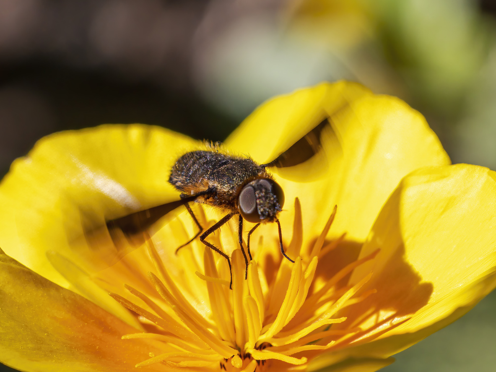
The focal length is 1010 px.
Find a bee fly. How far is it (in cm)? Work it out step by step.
Position in the image: (227, 191)
Opposite edges: (110, 231), (320, 146)
Apparent span = √((320 − 110)² + (231 − 146)²) = 227 px
Physical span ≈ 1.7 cm
Depth = focal length × physical span ÷ apparent span = 1010 × 1.7 ÷ 227 = 7.6 cm
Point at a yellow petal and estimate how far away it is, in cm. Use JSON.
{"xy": [52, 328], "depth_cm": 7.4}
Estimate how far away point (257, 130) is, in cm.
9.3
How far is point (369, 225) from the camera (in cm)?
8.4
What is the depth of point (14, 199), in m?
0.09
